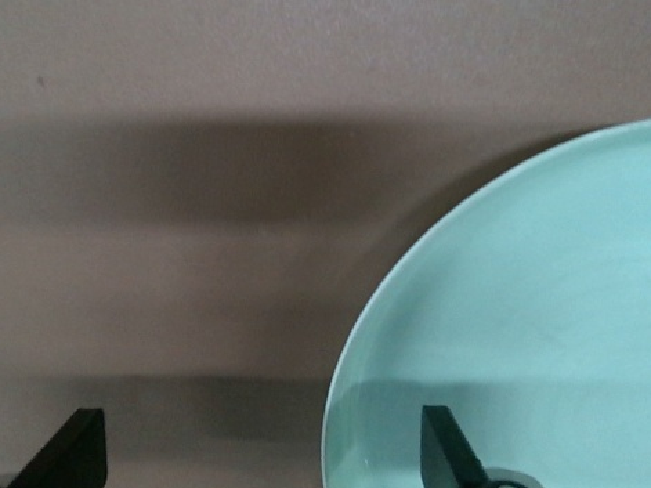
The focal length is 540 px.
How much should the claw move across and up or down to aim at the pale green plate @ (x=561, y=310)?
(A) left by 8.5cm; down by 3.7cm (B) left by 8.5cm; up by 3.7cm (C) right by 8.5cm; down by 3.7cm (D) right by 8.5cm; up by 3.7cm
(D)
